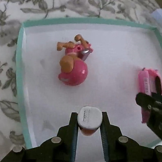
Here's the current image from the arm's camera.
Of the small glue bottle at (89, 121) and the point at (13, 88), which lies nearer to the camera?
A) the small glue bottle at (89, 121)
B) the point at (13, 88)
A
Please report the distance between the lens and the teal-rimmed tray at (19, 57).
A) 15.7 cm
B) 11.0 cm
A
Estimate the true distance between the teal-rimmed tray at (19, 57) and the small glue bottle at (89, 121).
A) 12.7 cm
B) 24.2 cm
A
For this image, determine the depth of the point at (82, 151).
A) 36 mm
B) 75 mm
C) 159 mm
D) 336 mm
C
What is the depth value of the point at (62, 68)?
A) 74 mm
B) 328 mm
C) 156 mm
C
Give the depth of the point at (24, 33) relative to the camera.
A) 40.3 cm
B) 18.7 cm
B
